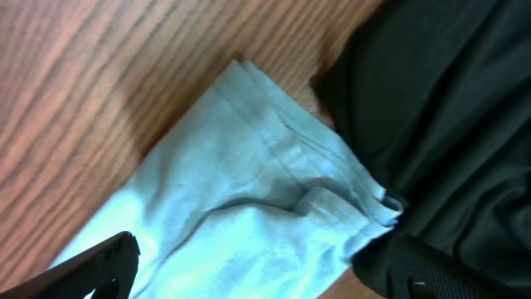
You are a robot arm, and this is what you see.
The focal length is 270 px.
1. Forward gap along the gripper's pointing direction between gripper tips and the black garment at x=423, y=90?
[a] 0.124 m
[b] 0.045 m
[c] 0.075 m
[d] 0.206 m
[c]
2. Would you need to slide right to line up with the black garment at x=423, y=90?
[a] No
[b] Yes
[b]
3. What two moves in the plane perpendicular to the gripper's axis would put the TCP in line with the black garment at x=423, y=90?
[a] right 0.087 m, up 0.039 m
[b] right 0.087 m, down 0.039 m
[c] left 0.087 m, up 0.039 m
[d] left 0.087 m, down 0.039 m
[a]
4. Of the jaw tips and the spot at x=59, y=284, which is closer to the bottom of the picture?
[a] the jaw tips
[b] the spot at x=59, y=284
[b]
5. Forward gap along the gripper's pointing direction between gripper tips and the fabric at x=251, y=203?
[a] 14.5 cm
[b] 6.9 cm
[b]
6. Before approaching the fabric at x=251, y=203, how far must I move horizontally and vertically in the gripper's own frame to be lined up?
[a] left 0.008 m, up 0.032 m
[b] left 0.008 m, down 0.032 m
[b]
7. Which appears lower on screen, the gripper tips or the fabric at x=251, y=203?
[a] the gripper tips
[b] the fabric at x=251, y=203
[a]
